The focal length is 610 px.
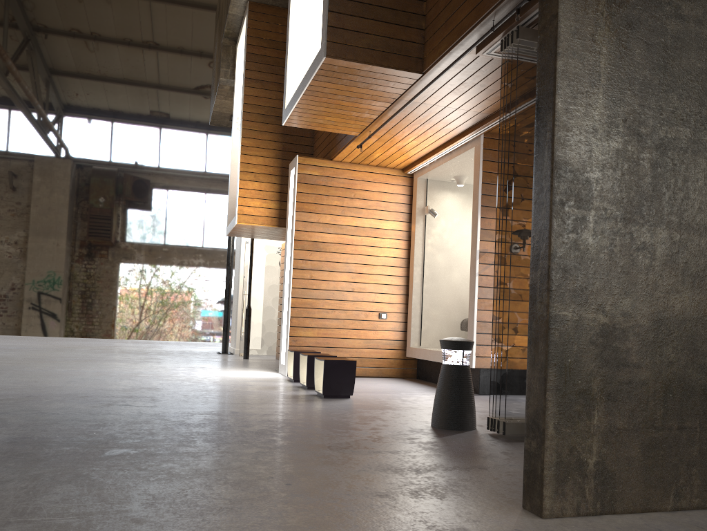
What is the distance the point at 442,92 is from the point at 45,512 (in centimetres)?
507

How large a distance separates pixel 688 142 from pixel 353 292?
6173 mm

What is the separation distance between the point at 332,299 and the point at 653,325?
6177 millimetres

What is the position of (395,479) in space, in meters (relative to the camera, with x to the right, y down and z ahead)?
(0.21, 0.91, 3.05)

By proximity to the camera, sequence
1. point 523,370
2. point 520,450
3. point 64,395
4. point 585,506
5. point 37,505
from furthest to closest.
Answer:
point 64,395 > point 523,370 > point 520,450 > point 585,506 > point 37,505

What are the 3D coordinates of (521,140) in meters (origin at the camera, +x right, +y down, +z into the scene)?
(1.22, -1.13, 4.45)

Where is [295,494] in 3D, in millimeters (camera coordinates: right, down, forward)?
(-259, 878, 2717)

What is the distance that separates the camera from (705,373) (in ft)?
9.14

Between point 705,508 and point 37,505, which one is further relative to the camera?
point 705,508

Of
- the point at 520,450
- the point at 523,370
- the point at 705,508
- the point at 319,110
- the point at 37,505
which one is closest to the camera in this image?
the point at 37,505

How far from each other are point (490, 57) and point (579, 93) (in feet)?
8.69

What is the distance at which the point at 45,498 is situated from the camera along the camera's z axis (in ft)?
8.15

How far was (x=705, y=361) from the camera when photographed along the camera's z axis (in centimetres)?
279

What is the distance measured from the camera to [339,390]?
6.21m

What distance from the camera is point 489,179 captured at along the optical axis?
7.12 m

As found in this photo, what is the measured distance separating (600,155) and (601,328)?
75 cm

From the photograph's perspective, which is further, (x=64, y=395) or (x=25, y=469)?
(x=64, y=395)

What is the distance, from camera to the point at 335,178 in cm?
870

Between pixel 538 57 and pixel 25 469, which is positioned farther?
pixel 25 469

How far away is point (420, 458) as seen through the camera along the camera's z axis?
3.56 metres

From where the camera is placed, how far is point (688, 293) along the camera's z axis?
2771mm

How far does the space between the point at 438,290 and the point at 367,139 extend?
261 centimetres

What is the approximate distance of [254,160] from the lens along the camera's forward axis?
31.4 ft
